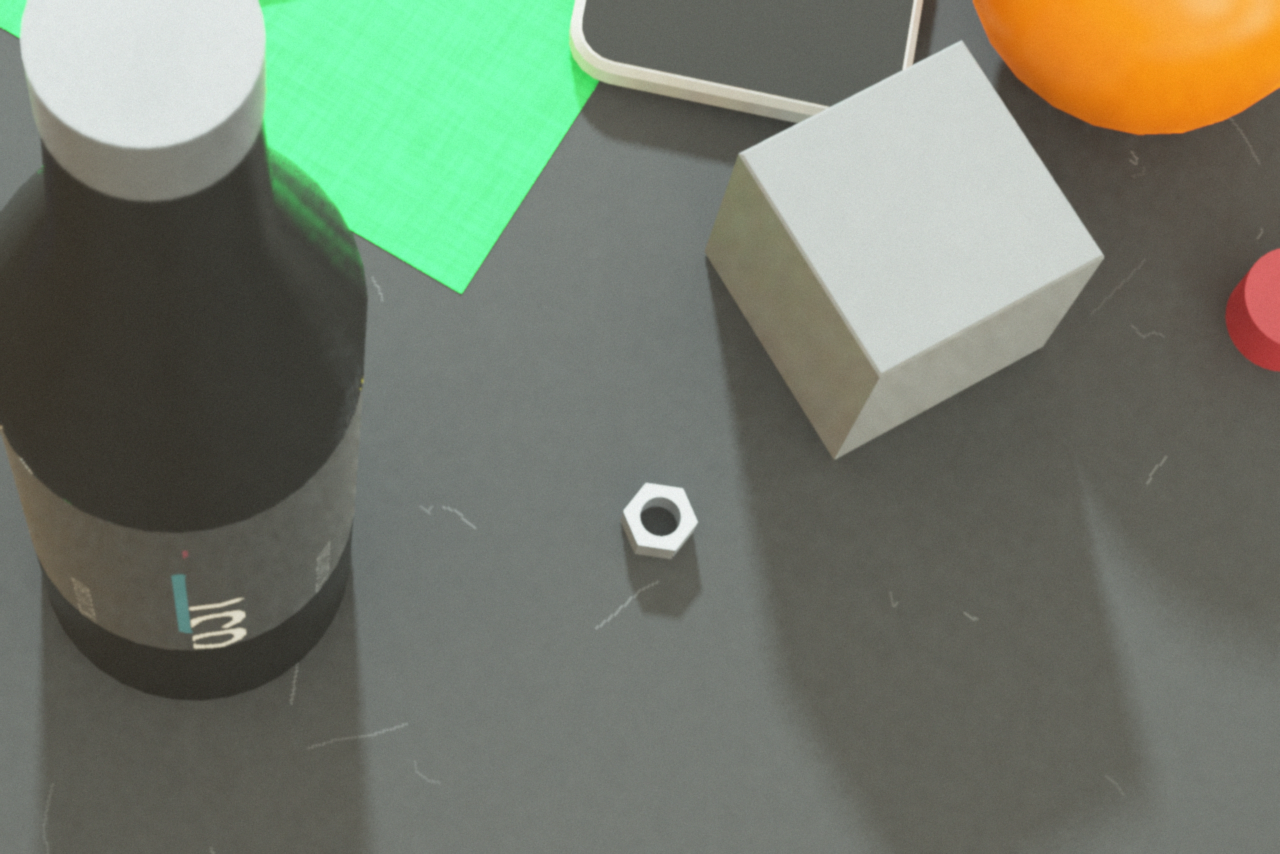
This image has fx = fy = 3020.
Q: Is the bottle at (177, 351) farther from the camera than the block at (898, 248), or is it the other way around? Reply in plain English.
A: The block is deeper.
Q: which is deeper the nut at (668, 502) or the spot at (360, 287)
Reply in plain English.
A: The nut at (668, 502) is deeper.
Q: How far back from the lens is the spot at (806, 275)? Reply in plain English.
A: I'd estimate 574 millimetres.
